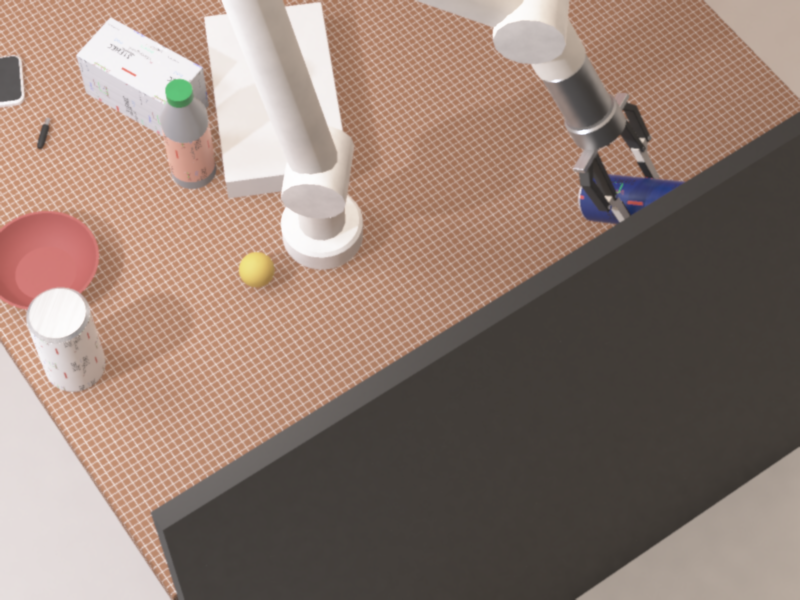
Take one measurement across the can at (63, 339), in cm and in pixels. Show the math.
True size ~ 6.3 cm
Edges: (37, 349), (95, 329)
Size in the image = sqrt((95 - 37)**2 + (349 - 329)**2) = 61 px
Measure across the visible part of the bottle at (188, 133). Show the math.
True size ~ 5.1 cm
Edges: (164, 138), (209, 129)
Size in the image = sqrt((209 - 164)**2 + (138 - 129)**2) = 46 px
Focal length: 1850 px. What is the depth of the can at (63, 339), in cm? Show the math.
Depth = focal length * true size / size in the image = 1850 * 6.3 / 61 = 191.1 cm
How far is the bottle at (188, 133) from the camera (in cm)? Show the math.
Depth = focal length * true size / size in the image = 1850 * 5.1 / 46 = 205.1 cm
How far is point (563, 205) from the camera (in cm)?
212.8
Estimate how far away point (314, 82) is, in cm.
217.0
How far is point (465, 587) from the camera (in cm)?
221.6
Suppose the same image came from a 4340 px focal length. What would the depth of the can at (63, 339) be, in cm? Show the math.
Depth = focal length * true size / size in the image = 4340 * 6.3 / 61 = 448.2 cm
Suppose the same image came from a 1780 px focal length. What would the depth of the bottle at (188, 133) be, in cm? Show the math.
Depth = focal length * true size / size in the image = 1780 * 5.1 / 46 = 197.3 cm
